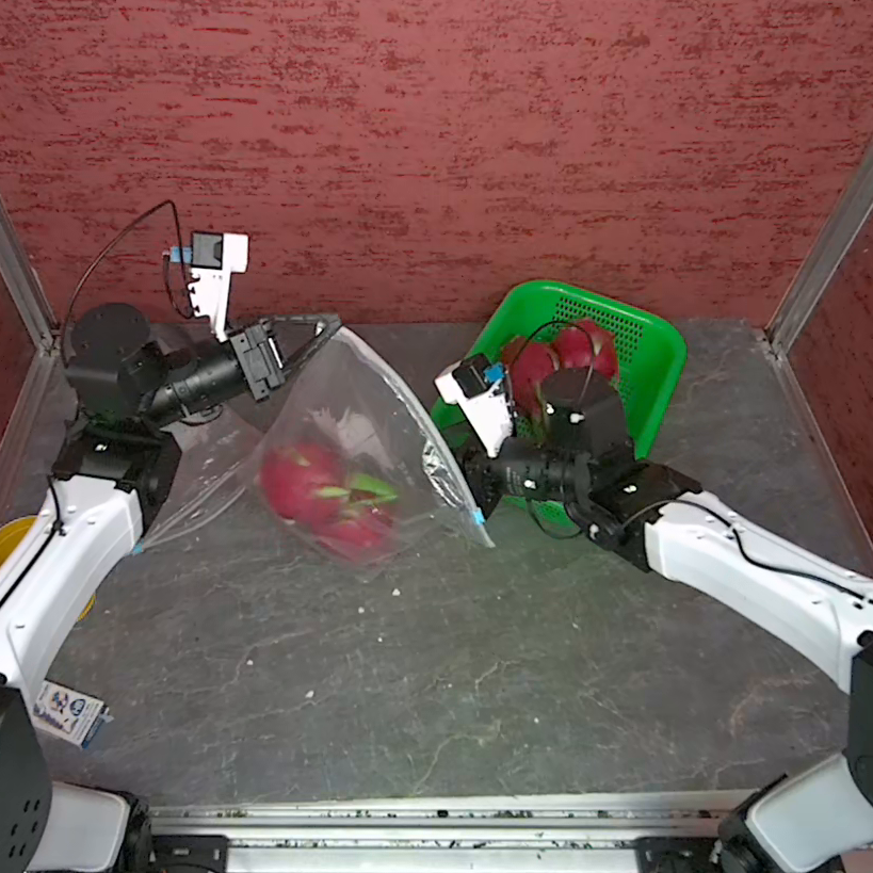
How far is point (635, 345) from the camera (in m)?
1.150
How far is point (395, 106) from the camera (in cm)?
96.0
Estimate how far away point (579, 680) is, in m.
0.882
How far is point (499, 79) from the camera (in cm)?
93.8
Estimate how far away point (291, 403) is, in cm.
76.9
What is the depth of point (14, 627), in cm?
46.6
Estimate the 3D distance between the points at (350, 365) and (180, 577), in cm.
41.4
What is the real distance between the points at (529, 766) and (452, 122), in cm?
76.5
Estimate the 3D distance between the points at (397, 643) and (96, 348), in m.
0.525
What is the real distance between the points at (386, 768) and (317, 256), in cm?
69.9
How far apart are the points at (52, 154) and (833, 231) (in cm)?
108.3
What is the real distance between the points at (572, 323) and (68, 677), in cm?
81.8
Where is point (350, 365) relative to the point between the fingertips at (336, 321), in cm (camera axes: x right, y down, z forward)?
1.2, 3.8, 2.3
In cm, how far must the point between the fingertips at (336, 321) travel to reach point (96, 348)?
21.4
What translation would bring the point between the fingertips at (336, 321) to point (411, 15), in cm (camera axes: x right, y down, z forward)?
7.6, -36.6, 18.0
